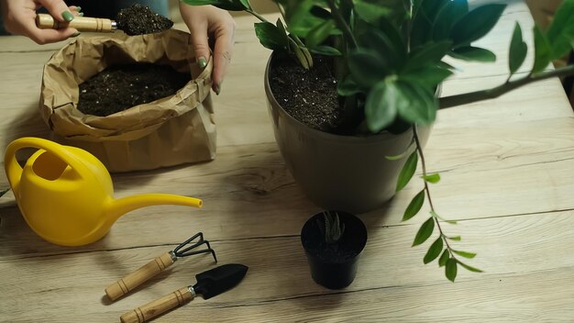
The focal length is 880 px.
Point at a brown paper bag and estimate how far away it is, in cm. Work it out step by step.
Location: (137, 123)
Edge pixels: (43, 81), (214, 125)
Span in pixels = sqrt((214 - 43)**2 + (125 - 81)**2) = 177 px
Real span ~ 24.8 cm
Distance from the camera = focal length * real span / span in pixels = 880 * 24.8 / 177 = 123.3 cm
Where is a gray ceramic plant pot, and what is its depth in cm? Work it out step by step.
Location: (338, 161)
Edge pixels: (274, 132), (395, 185)
Span in pixels = sqrt((395 - 274)**2 + (185 - 132)**2) = 132 px
Real span ~ 16.8 cm
Distance from the camera = focal length * real span / span in pixels = 880 * 16.8 / 132 = 112.0 cm
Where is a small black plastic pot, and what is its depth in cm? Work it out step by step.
Location: (336, 253)
Edge pixels: (329, 288), (337, 211)
Span in pixels = sqrt((337 - 329)**2 + (288 - 211)**2) = 77 px
Real span ~ 9.8 cm
Distance from the camera = focal length * real span / span in pixels = 880 * 9.8 / 77 = 112.0 cm
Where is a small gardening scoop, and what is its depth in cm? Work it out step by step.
Location: (122, 22)
Edge pixels: (36, 24), (171, 22)
Span in pixels = sqrt((171 - 36)**2 + (24 - 22)**2) = 135 px
Real span ~ 20.5 cm
Distance from the camera = focal length * real span / span in pixels = 880 * 20.5 / 135 = 133.6 cm
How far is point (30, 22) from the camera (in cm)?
127.2
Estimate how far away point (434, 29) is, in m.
0.981
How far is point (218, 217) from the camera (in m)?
1.219
